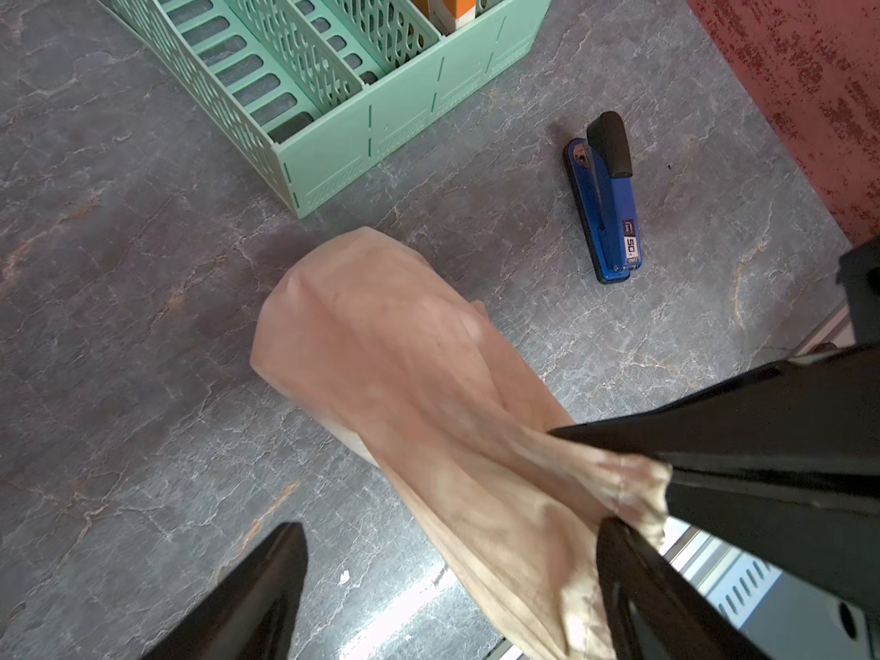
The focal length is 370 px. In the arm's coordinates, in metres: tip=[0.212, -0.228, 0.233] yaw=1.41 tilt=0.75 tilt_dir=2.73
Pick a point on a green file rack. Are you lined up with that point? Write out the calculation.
Green file rack: pixel (328, 126)
Spot straight below the gripper: (391, 462)
Gap right in the image ≈ -0.059 m
Gap up in the image ≈ 0.224 m
Image right, in the arm's axes = (cos(yaw), sin(yaw)) = (cos(1.41), sin(1.41)) = (0.160, 0.987)
Image up, in the arm's axes = (-sin(yaw), cos(yaw)) = (-0.987, 0.160)
Move = gap right × image right + gap up × image up = -0.059 × (0.160, 0.987) + 0.224 × (-0.987, 0.160) = (-0.231, -0.022) m
New position = tip + move = (0.212, -0.228) + (-0.231, -0.022) = (-0.019, -0.250) m
Length of the move = √((-0.231)² + (-0.022)²) = 0.232 m
Lined up (within 0.02 m)? 0.232 ≥ 0.02, so no
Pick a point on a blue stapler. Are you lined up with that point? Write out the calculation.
Blue stapler: pixel (604, 200)
Spot straight below the gripper: (391, 462)
Gap right in the image ≈ 0.201 m
Gap up in the image ≈ 0.232 m
Image right, in the arm's axes = (cos(yaw), sin(yaw)) = (cos(1.41), sin(1.41)) = (0.160, 0.987)
Image up, in the arm's axes = (-sin(yaw), cos(yaw)) = (-0.987, 0.160)
Move = gap right × image right + gap up × image up = 0.201 × (0.160, 0.987) + 0.232 × (-0.987, 0.160) = (-0.197, 0.236) m
New position = tip + move = (0.212, -0.228) + (-0.197, 0.236) = (0.015, 0.008) m
Length of the move = √((-0.197)² + 0.236²) = 0.307 m
Lined up (within 0.02 m)? 0.307 ≥ 0.02, so no
